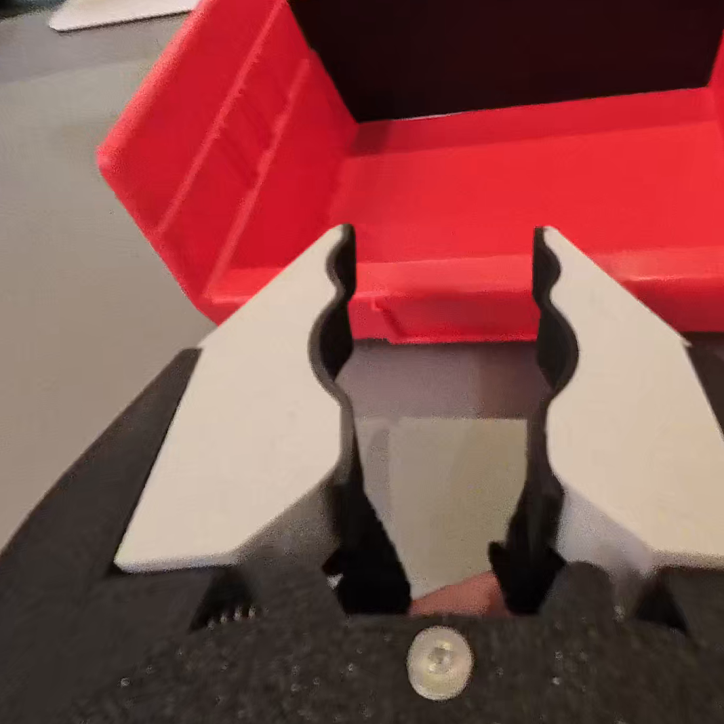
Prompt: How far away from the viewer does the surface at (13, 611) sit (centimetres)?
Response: 6.8cm

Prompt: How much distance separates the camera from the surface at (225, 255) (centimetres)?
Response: 19.9cm

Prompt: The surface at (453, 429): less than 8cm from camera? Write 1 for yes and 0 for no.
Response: 0

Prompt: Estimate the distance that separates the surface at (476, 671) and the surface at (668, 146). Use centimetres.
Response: 24.1cm

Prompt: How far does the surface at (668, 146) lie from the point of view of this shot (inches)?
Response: 8.5in

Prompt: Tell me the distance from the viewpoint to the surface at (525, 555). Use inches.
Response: 6.6in

